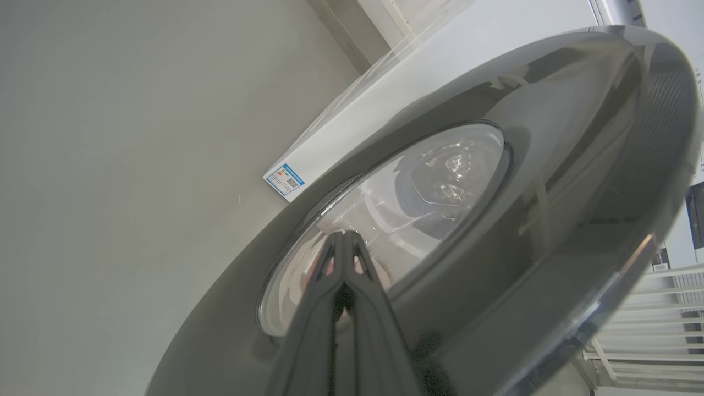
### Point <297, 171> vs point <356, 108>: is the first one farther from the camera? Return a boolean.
true

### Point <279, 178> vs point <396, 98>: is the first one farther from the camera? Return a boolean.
true

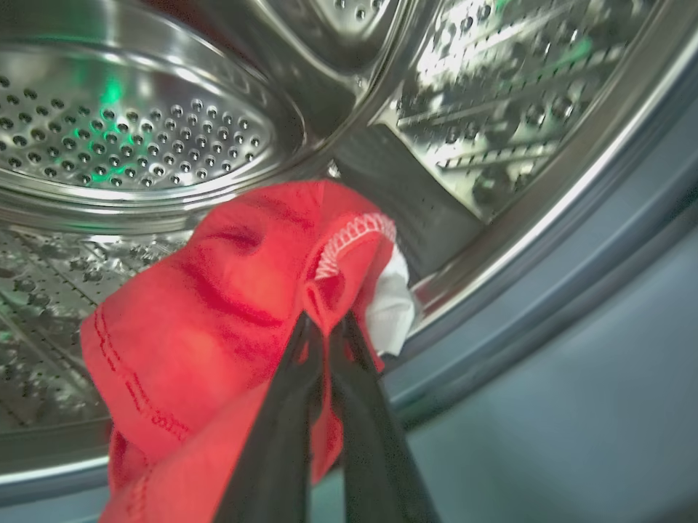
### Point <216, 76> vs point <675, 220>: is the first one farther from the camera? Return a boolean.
true

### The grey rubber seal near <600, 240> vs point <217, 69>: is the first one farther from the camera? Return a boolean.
false

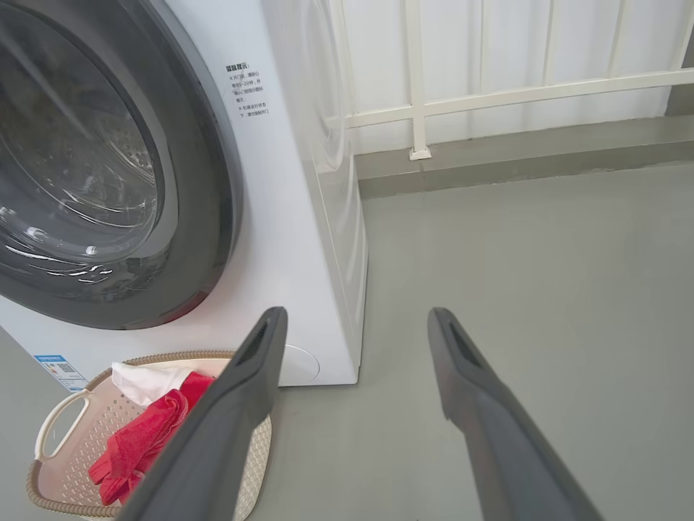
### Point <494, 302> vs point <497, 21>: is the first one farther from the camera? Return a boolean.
false

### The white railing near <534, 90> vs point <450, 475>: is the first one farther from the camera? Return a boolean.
true

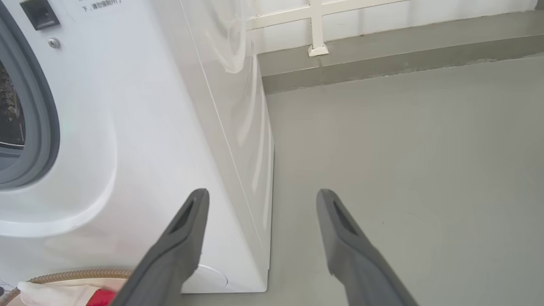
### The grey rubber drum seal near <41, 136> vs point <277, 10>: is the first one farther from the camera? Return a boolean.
false

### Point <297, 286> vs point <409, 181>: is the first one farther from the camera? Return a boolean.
false

